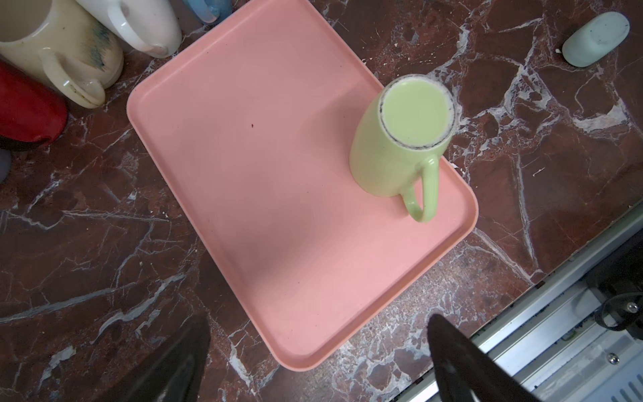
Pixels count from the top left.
camera-to-mug seen at [400, 139] distance (centimetres) = 16.4
camera-to-point [90, 30] distance (centimetres) = 24.6
camera-to-point [423, 323] distance (centimetres) = 24.3
camera-to-point [506, 333] distance (centimetres) = 23.7
camera-to-point [105, 294] distance (centimetres) = 26.7
camera-to-point [100, 116] distance (centimetres) = 30.2
distance from the mug seen at [400, 139] to point [105, 294] (centimetres) = 35.9
